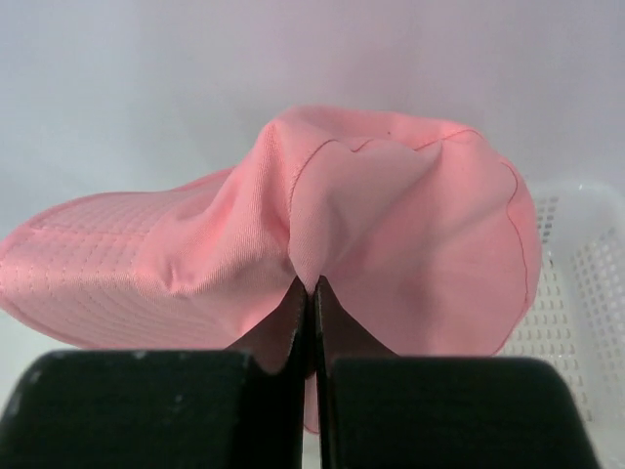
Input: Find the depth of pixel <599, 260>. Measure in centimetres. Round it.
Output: About 39 centimetres from the camera.
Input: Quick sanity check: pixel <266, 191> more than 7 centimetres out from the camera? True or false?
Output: True
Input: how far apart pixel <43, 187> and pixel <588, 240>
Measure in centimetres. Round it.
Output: Straight line: 62 centimetres.
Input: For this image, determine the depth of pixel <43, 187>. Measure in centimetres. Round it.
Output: Approximately 45 centimetres.
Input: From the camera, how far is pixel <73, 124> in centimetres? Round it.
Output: Approximately 35 centimetres.
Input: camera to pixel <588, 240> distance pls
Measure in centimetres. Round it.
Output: Close to 40 centimetres.
